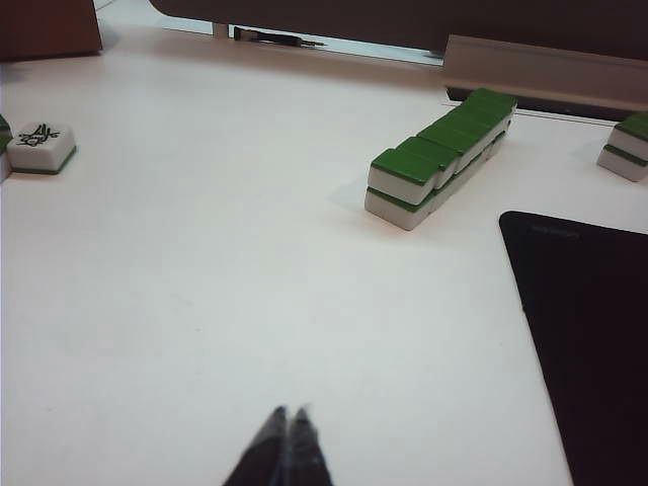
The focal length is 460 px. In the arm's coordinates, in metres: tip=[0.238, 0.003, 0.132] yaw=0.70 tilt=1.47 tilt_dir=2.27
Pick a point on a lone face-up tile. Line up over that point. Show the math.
Lone face-up tile: pixel (41, 147)
Where the gripper would land: below the image
Offset right in the image: about -0.206 m
Offset up in the image: about 0.262 m
Image right, in the arm's axes = (cos(yaw), sin(yaw)) = (cos(0.70), sin(0.70)) = (0.765, 0.644)
Image up, in the arm's axes = (-sin(yaw), cos(yaw)) = (-0.644, 0.765)
Move = offset right * image right + offset up * image up = -0.206 * (0.765, 0.644) + 0.262 * (-0.644, 0.765) = (-0.326, 0.068) m
Target = tip + move = (0.238, 0.003) + (-0.326, 0.068) = (-0.088, 0.071) m
Length of the move = sqrt((-0.326)^2 + 0.068^2) = 0.333 m
Lined up already (within 0.02 m)? 0.333 >= 0.02, so no
